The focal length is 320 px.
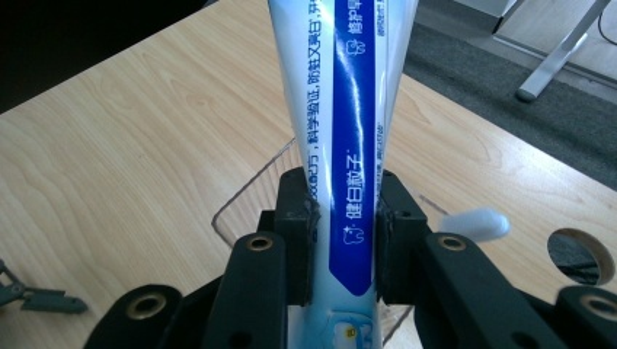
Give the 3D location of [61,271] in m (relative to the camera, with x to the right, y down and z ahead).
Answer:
(-0.216, 0.085, 0.275)

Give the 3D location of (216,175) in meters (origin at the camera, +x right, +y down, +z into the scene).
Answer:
(-0.093, 0.001, 0.320)

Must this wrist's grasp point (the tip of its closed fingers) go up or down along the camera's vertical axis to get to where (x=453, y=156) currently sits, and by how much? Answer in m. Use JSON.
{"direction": "up", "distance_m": 0.025}

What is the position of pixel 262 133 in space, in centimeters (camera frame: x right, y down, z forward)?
(-5.0, -4.5, 34.8)

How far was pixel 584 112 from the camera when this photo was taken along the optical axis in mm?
1122

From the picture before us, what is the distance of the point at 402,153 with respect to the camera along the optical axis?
327 millimetres

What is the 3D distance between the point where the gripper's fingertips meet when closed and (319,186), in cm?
3.0

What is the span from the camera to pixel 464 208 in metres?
0.292

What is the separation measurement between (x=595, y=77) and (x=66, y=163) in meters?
1.656

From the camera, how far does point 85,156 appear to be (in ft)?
1.118

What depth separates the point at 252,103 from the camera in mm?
371

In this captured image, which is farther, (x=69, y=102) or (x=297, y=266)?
(x=69, y=102)

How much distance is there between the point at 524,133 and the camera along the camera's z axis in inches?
42.82

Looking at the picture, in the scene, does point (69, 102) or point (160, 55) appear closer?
point (69, 102)

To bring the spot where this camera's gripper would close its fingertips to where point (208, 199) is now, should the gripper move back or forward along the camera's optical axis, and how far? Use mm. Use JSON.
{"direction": "forward", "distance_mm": 193}

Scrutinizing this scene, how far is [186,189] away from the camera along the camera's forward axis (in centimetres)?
31.3

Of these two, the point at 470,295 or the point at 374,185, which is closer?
the point at 470,295

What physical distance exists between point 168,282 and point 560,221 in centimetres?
34.9

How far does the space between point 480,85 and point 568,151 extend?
37.4 cm

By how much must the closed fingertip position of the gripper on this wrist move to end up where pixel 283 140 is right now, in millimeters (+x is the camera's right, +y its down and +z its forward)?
(-35, -43, 228)

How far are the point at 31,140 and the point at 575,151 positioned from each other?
4.547 ft

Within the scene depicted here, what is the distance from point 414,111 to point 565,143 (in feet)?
3.384

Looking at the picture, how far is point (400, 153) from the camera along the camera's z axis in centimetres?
32.7

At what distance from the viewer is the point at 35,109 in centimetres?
38.2

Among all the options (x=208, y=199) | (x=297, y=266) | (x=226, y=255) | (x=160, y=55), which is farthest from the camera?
(x=160, y=55)

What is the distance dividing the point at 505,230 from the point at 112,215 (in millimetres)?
319

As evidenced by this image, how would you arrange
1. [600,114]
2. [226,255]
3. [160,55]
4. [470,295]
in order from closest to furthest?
1. [470,295]
2. [226,255]
3. [160,55]
4. [600,114]
